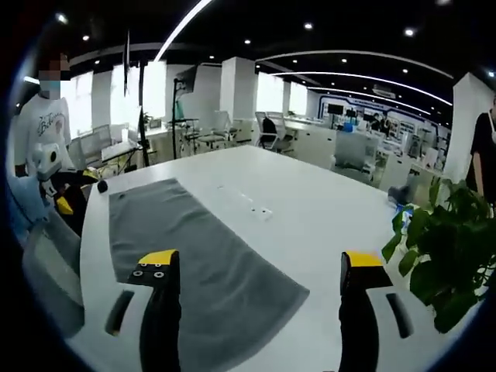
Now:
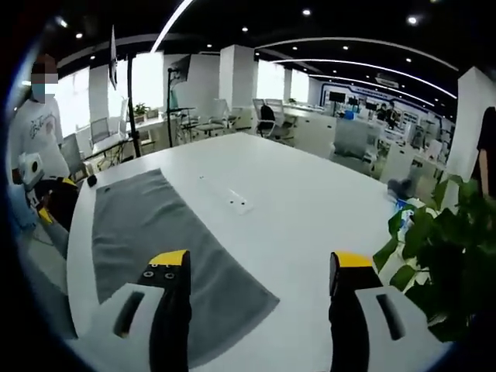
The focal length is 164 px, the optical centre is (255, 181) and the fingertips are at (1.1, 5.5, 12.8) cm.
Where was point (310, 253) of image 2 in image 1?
[327, 252]
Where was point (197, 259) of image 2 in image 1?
[229, 261]
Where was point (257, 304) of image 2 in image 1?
[290, 297]
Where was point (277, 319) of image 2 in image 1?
[309, 308]
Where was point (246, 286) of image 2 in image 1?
[278, 282]
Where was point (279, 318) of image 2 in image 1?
[310, 307]
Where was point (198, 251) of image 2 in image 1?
[227, 254]
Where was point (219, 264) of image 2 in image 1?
[251, 264]
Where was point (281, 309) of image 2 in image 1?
[311, 300]
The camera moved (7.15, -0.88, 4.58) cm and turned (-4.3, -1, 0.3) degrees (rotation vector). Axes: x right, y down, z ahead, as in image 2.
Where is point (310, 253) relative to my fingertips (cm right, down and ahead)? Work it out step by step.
Match in image 1: (327, 252)
Lens distortion: too large to triangulate
Depth by eye ≈ 32.9 cm
Right of the camera ≈ 12.3 cm
Down from the camera ≈ 16.2 cm
From the fingertips = (right, down, depth) - fingertips = (12.3, 16.2, 32.9) - (1.1, 5.5, 12.8) = (11.2, 10.7, 20.1) cm
Would the fingertips close on that exact spot? no
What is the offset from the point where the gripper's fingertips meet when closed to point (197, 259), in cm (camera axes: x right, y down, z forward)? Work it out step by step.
Match in image 1: (229, 261)
Lens distortion: too large to triangulate
Depth by eye ≈ 30.3 cm
Right of the camera ≈ -12.3 cm
Down from the camera ≈ 16.6 cm
From the fingertips = (right, down, depth) - fingertips = (-12.3, 16.6, 30.3) - (1.1, 5.5, 12.8) = (-13.4, 11.1, 17.5) cm
Would the fingertips close on that exact spot? no
